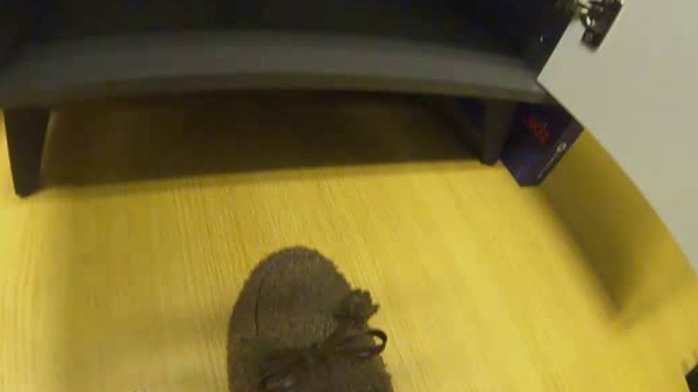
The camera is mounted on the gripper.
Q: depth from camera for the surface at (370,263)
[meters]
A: The surface at (370,263) sits about 0.33 m away.
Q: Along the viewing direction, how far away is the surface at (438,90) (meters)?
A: That's 0.32 m.
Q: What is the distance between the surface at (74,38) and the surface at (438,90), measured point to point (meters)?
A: I get 0.28 m.
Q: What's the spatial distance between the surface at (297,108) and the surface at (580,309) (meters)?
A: I'd say 0.36 m.
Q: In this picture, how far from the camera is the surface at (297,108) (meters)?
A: Maybe 0.45 m.
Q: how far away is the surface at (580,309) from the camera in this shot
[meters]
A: Approximately 0.35 m.
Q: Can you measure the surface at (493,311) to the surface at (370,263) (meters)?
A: The distance is about 0.11 m.
